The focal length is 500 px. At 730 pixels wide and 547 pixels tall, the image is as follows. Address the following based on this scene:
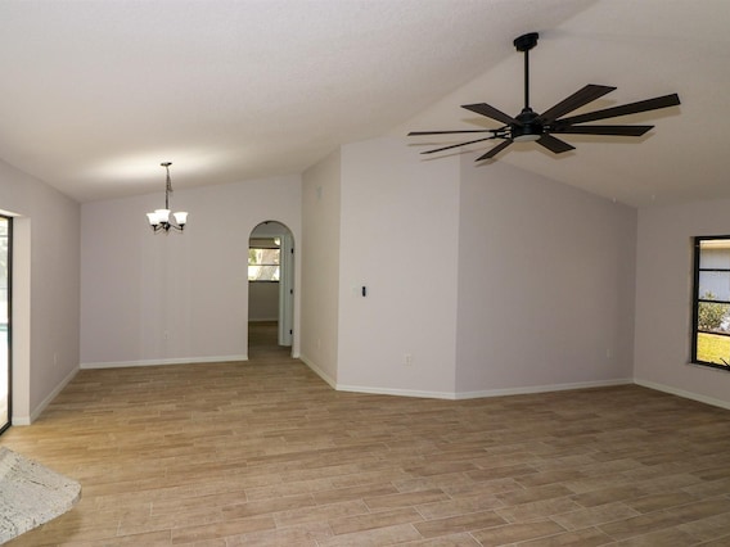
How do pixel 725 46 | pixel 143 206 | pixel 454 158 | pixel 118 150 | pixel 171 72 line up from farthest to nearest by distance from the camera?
1. pixel 143 206
2. pixel 454 158
3. pixel 118 150
4. pixel 725 46
5. pixel 171 72

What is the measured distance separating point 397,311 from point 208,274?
3130 mm

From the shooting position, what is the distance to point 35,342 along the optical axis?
4674 millimetres

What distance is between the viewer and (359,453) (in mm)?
4082

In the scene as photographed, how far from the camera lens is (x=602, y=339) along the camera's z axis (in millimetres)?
6634

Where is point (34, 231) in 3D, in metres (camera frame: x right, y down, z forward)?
(-3.09, -0.39, 4.59)

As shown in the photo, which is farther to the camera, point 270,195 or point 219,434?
point 270,195

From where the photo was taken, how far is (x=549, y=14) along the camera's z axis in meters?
2.81

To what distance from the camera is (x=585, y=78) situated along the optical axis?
3678mm

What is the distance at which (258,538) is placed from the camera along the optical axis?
2807mm

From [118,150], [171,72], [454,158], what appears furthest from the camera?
[454,158]

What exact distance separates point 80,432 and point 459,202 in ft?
14.6

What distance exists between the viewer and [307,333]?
745 cm

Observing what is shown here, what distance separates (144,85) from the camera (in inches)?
103

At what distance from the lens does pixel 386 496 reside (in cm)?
336

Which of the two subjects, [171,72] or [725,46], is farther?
[725,46]

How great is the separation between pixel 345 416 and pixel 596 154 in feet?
12.2

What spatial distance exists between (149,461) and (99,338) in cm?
378

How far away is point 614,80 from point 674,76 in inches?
14.0

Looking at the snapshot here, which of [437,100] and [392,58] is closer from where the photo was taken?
[392,58]

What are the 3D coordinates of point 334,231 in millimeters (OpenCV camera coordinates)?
(-376, -516, 6202)

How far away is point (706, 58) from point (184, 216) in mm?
5060

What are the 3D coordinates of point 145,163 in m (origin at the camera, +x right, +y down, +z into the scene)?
(-2.10, -1.05, 4.75)
